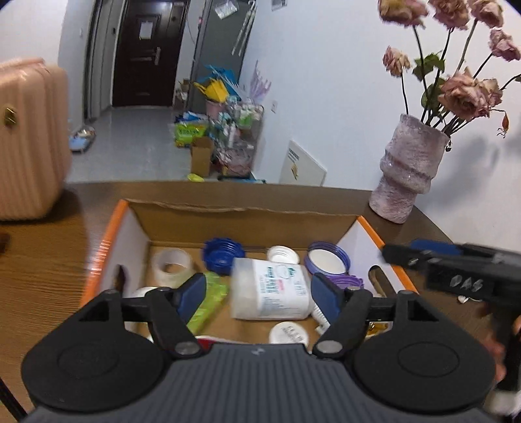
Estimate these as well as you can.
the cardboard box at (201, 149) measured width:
17.2 cm
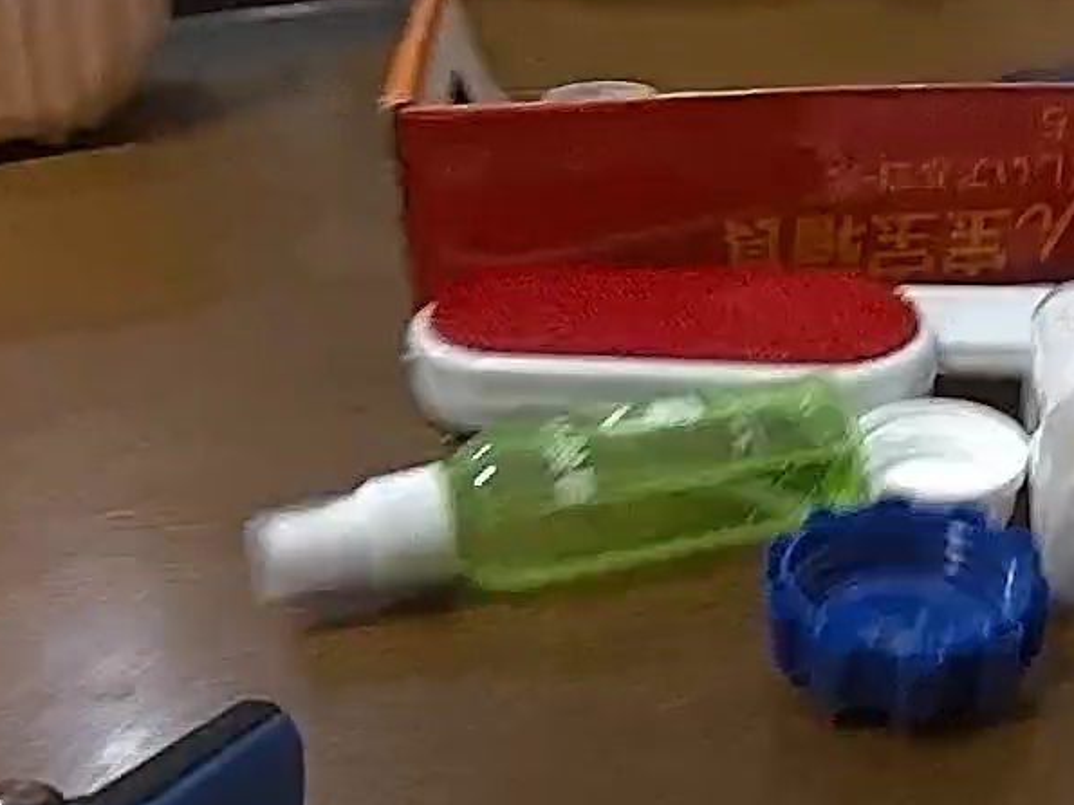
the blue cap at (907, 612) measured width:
5.1 cm
